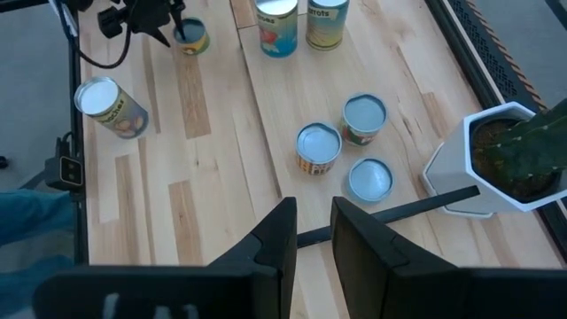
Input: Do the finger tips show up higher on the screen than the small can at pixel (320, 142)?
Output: no
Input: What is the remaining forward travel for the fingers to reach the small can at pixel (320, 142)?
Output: 0.302 m
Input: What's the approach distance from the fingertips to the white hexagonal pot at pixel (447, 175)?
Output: 0.269 m
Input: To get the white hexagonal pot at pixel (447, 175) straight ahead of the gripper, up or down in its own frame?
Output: down
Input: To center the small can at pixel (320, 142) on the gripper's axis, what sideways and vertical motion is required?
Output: right by 0.036 m; down by 0.064 m
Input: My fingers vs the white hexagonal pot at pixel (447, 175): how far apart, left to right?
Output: right by 0.212 m
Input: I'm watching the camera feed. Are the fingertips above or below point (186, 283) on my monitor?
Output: above
